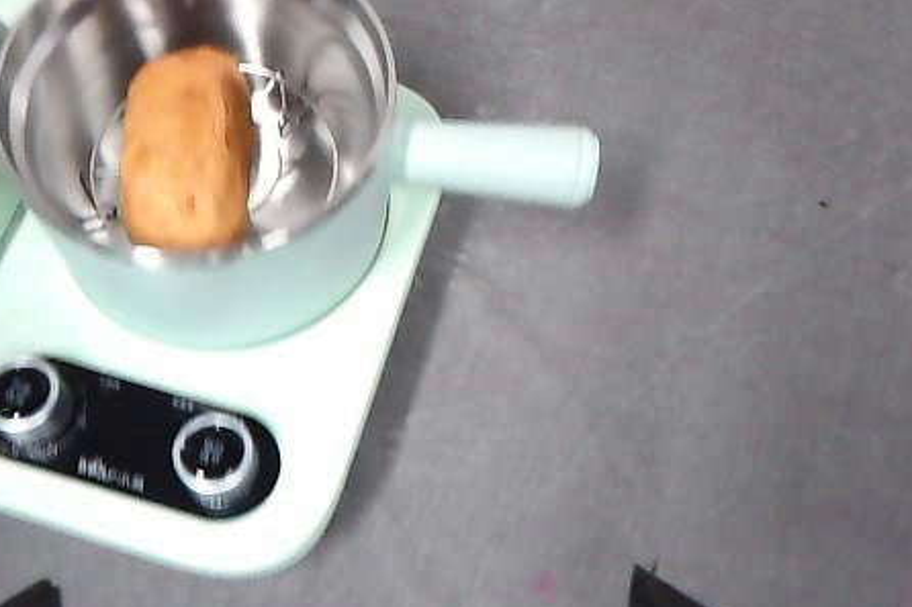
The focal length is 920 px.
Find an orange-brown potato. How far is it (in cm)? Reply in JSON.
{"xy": [189, 129], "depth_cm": 34.5}
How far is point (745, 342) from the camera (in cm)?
46.4
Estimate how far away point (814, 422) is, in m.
0.448
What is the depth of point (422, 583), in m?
0.423
